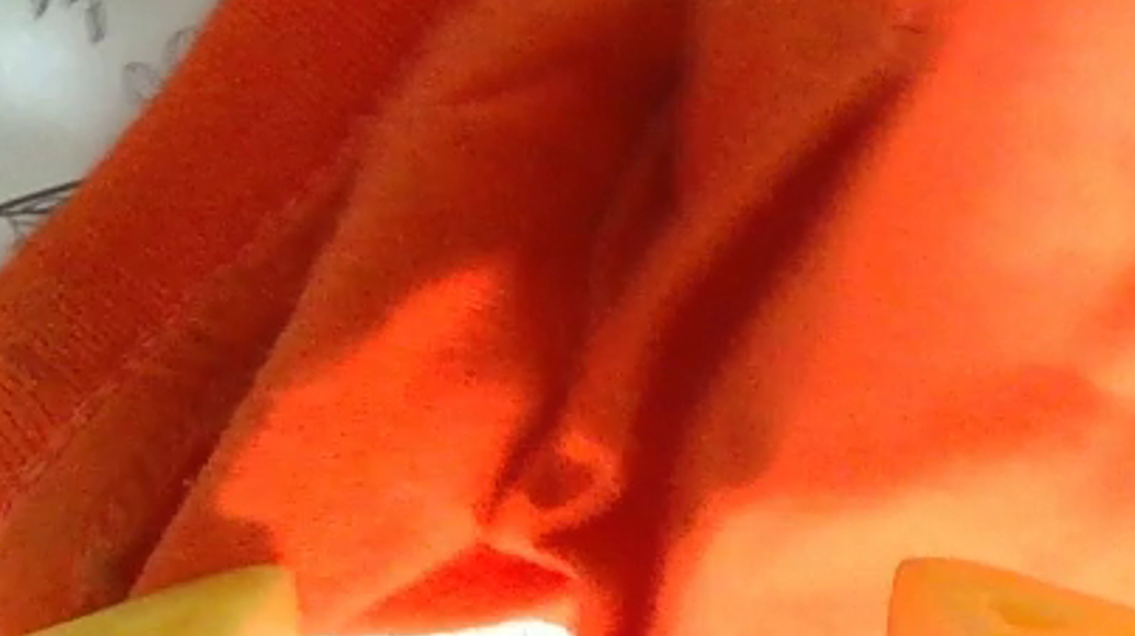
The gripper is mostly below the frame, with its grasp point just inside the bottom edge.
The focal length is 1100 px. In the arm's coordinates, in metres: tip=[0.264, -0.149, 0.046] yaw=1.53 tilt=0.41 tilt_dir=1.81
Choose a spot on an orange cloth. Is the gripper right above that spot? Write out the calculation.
Orange cloth: pixel (826, 99)
Where the gripper would land: (562, 560)
Gap right in the picture ~ 0.023 m
Gap up in the picture ~ 0.042 m
Picture right, in the arm's axes = (cos(yaw), sin(yaw)) = (cos(1.53), sin(1.53)) = (0.041, 0.999)
Picture up, in the arm's axes = (-sin(yaw), cos(yaw)) = (-0.999, 0.041)
Move = gap right * picture right + gap up * picture up = 0.023 * (0.041, 0.999) + 0.042 * (-0.999, 0.041) = (-0.041, 0.025) m
Target = tip + move = (0.264, -0.149) + (-0.041, 0.025) = (0.223, -0.124) m
Length of the move = sqrt((-0.041)**2 + 0.025**2) = 0.048 m
Lined up (within 0.02 m)? 0.048 >= 0.02, so no
